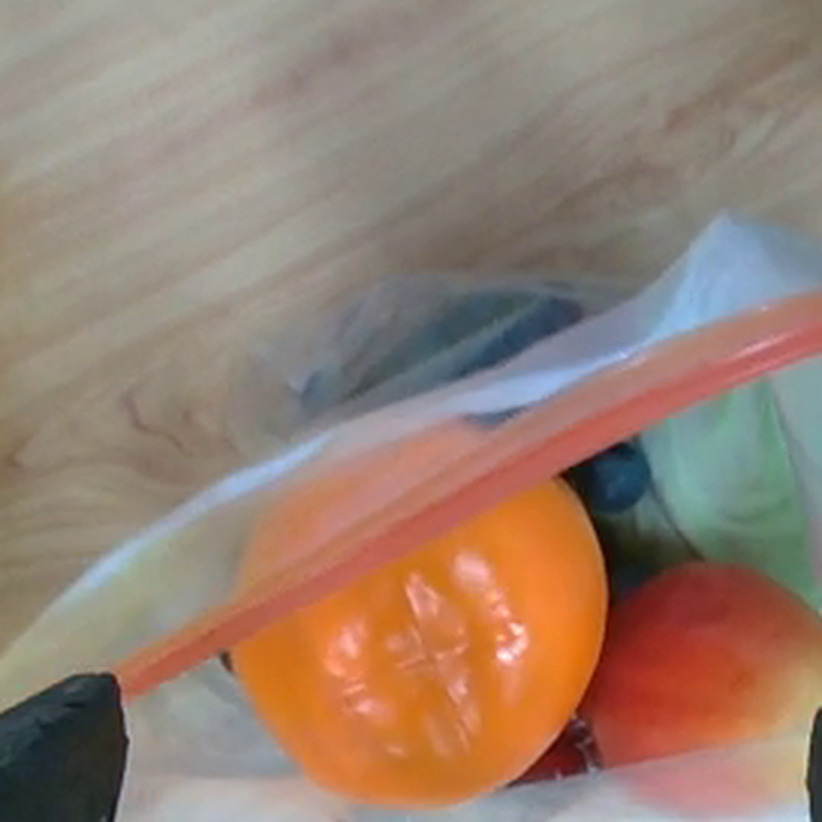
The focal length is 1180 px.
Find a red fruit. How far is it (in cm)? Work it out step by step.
Location: (712, 660)
Edges: (645, 761), (803, 604)
Span in the image = √((803 - 645)² + (761 - 604)²) = 223 px
Actual span ≈ 5.2 cm
Depth = focal length × actual span / span in the image = 1180 × 5.2 / 223 = 27.5 cm
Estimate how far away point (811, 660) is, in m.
0.26
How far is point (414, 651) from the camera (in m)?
0.24
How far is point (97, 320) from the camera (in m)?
0.37
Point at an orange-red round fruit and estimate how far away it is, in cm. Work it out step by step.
Location: (420, 685)
Edges: (289, 755), (606, 588)
Span in the image = √((606 - 289)² + (755 - 588)²) = 358 px
Actual span ≈ 7.7 cm
Depth = focal length × actual span / span in the image = 1180 × 7.7 / 358 = 25.4 cm
